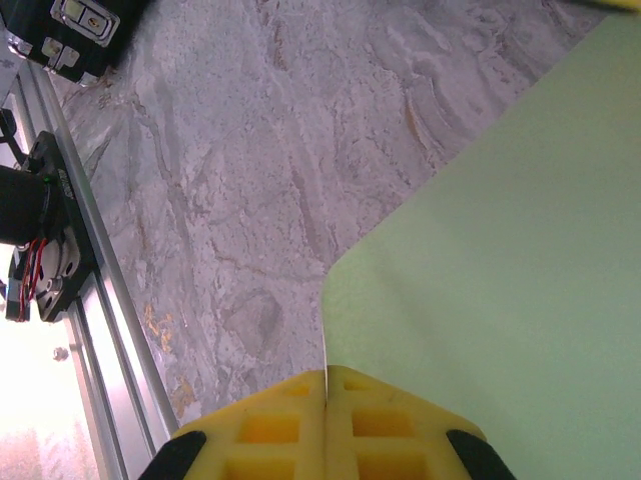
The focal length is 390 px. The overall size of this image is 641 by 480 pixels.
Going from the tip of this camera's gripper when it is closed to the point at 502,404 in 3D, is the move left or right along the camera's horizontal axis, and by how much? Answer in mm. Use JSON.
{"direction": "right", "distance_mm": 50}

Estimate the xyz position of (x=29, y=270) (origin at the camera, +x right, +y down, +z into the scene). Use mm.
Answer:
(-238, 25, 316)

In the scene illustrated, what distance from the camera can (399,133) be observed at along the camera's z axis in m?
0.152

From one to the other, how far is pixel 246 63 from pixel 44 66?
190 millimetres

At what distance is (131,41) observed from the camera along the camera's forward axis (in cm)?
32.2

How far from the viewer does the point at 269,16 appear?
0.217 metres

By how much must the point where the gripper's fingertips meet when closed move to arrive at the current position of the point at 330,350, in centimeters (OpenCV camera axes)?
(0.2, 0.6, 5.5)

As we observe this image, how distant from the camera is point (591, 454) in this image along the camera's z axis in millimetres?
96

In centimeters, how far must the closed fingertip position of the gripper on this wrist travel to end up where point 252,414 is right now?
2.7

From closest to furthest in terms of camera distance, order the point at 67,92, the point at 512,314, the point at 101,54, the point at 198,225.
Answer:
the point at 512,314 < the point at 198,225 < the point at 101,54 < the point at 67,92

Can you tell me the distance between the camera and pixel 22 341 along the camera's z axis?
0.329 meters

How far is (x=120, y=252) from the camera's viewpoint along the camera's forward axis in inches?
10.38

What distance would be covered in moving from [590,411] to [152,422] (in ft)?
0.658

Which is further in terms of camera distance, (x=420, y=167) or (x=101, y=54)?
(x=101, y=54)

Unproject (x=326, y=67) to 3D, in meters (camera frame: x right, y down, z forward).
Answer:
(0.002, -0.081, 0.183)

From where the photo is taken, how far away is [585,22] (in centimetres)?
12.0

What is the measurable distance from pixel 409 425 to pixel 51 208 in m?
0.344

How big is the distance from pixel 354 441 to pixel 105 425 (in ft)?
0.767

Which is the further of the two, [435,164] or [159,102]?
[159,102]

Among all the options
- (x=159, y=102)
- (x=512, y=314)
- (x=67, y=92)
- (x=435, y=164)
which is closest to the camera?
(x=512, y=314)

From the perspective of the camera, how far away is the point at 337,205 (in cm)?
16.3

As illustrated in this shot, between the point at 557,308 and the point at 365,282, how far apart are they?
2.45 inches

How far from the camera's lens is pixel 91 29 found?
0.295 metres

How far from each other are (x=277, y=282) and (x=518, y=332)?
9.9 centimetres

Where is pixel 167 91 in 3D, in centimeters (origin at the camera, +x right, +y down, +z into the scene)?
(-10.6, -10.3, 26.8)

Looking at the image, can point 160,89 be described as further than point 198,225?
Yes

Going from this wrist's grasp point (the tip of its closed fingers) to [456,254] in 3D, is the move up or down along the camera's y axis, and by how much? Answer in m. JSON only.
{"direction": "up", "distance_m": 0.031}
